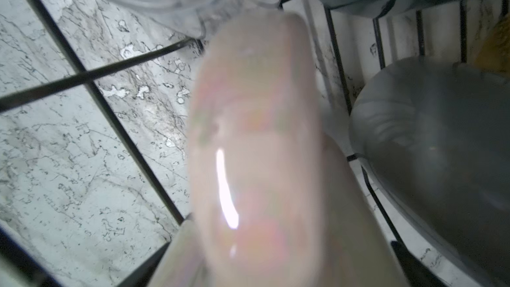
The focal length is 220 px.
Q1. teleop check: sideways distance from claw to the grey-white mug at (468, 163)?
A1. 6.3 cm right to line up with the grey-white mug at (468, 163).

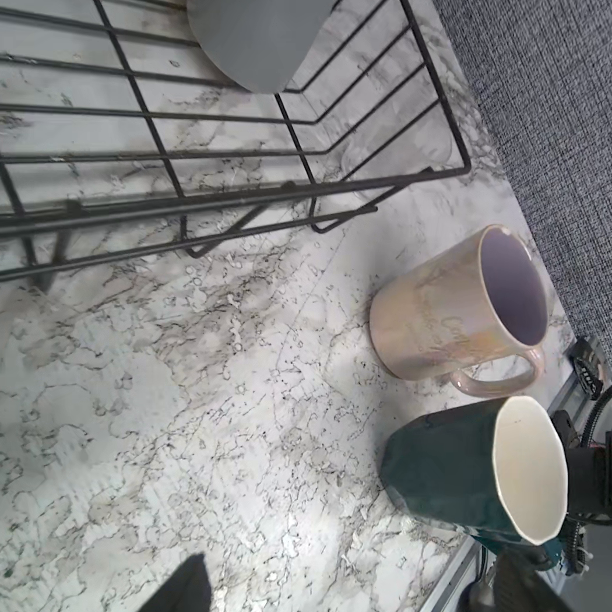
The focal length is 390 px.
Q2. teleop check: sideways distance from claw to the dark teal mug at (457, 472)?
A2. 6.8 cm right to line up with the dark teal mug at (457, 472).

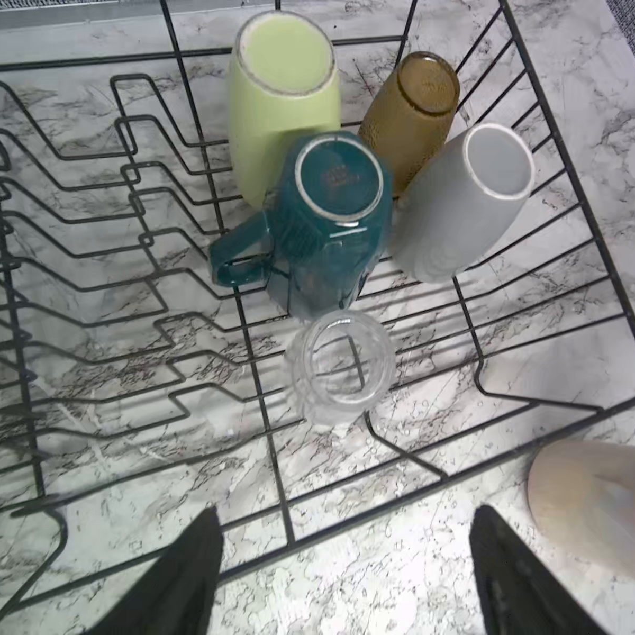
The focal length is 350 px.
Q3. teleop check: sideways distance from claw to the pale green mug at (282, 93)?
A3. 3.1 cm left to line up with the pale green mug at (282, 93).

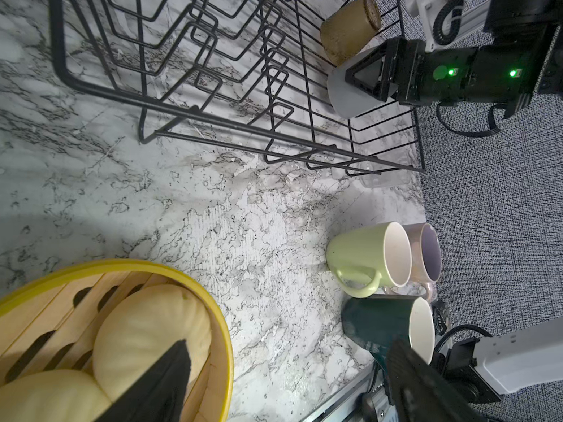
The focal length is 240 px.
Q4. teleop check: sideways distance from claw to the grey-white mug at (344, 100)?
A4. 10.0 cm right to line up with the grey-white mug at (344, 100).

